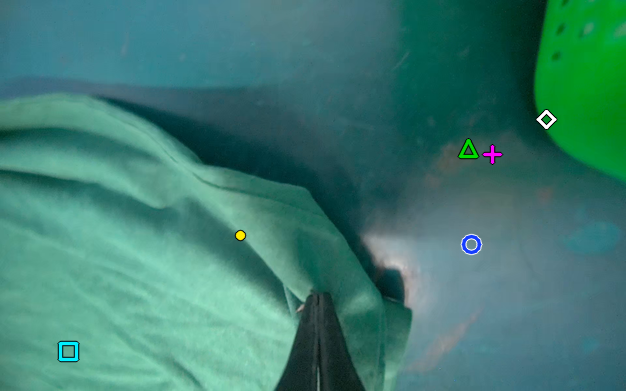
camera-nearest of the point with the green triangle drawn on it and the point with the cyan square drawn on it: the point with the green triangle drawn on it
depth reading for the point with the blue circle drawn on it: 10.6 centimeters
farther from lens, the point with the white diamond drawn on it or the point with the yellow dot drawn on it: the point with the yellow dot drawn on it
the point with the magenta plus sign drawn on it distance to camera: 9.6 centimeters
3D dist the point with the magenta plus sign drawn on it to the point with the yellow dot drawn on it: 12.4 centimeters
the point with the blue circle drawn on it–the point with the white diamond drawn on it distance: 5.7 centimeters
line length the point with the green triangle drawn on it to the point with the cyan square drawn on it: 28.2 centimeters
